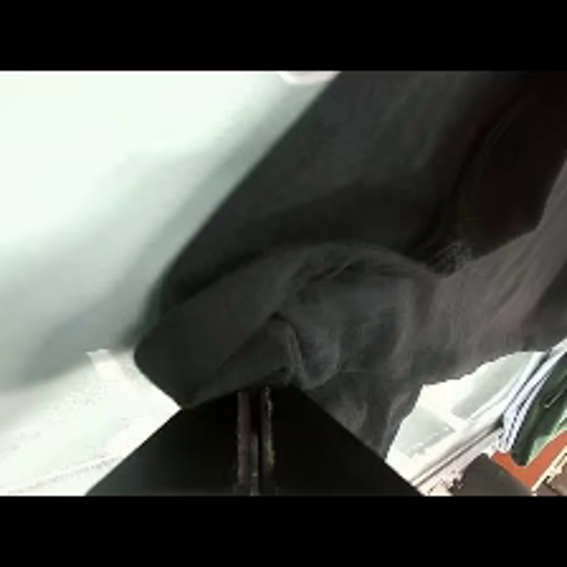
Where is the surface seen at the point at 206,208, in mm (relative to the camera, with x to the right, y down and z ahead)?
(-13, -20, 141)

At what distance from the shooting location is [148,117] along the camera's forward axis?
0.116m

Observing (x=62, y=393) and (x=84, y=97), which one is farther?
(x=62, y=393)

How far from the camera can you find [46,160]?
0.107 meters

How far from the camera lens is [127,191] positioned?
0.402ft

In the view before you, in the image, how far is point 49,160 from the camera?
107 millimetres

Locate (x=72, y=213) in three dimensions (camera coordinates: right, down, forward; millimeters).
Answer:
(-37, -15, 117)

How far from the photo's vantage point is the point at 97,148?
0.112m

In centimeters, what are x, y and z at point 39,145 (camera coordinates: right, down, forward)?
(-3.8, -2.5, 10.4)

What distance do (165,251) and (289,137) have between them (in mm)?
40

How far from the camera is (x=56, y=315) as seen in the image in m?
0.129

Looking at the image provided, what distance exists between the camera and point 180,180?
0.131 meters

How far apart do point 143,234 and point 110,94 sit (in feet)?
0.109

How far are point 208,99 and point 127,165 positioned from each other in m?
0.021

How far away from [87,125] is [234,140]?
36mm

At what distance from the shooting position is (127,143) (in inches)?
4.57

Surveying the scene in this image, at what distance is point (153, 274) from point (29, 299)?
0.030 metres

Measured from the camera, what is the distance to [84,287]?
0.130 m
